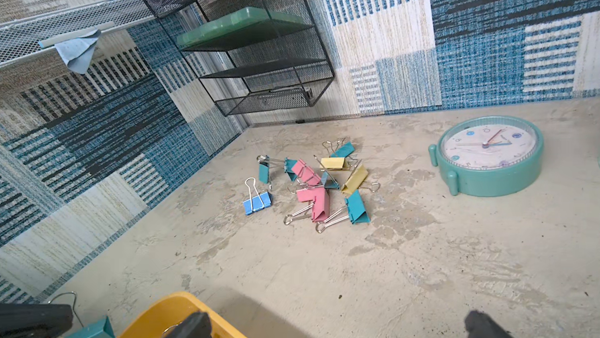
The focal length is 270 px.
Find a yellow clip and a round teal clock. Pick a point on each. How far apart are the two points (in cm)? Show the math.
Yellow clip: at (358, 175), depth ≈ 45.6 cm
Round teal clock: at (487, 154), depth ≈ 35.4 cm
Gap in the image plane ≈ 16.2 cm
Depth gap = 45.6 − 35.4 = 10.2 cm
Straight-line distance = √(gap in the image plane² + depth gap²) = √(16.2² + 10.2²) = 19.1 cm
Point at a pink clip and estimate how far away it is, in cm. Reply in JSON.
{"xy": [302, 171], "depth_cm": 48.2}
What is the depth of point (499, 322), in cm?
23.8
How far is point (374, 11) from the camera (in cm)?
53.9
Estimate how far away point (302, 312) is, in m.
0.312
